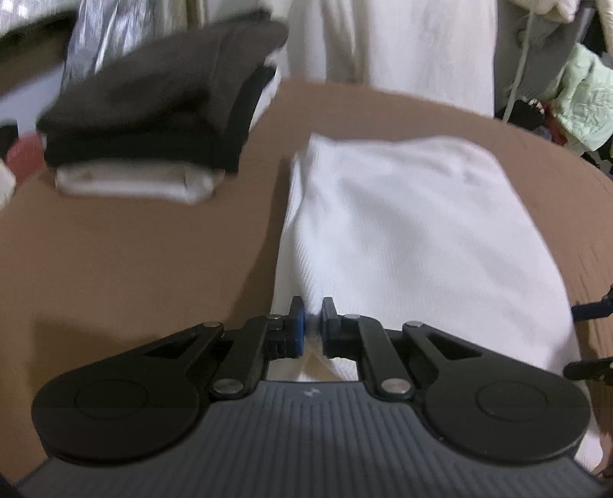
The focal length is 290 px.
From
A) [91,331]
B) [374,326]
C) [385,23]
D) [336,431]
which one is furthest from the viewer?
[385,23]

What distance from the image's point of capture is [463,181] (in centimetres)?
24.2

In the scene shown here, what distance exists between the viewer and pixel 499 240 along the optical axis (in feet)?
0.637

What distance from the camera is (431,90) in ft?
2.316

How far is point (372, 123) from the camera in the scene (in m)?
0.422

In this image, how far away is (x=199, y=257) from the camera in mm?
222

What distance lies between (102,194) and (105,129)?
9.5 centimetres

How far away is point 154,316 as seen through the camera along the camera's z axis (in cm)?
18.0

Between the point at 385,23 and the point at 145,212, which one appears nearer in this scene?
the point at 145,212

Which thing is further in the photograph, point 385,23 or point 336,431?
point 385,23

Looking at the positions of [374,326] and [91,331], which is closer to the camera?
[374,326]

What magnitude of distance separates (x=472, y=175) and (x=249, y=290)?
23.3cm

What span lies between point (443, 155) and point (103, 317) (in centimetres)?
33.9

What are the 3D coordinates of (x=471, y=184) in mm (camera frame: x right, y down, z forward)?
(155, -58, 239)

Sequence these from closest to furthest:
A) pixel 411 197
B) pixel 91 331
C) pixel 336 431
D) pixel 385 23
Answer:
pixel 336 431 < pixel 91 331 < pixel 411 197 < pixel 385 23

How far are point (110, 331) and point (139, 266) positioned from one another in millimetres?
62

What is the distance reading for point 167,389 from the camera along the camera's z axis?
5.6 cm

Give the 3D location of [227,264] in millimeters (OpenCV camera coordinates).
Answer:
(-64, 15, 220)

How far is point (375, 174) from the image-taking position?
245 mm

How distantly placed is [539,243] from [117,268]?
36.8 cm

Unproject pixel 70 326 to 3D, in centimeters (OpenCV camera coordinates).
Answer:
(-18.6, 6.4, 15.8)

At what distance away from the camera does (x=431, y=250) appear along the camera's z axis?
0.617 feet

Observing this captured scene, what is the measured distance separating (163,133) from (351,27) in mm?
674
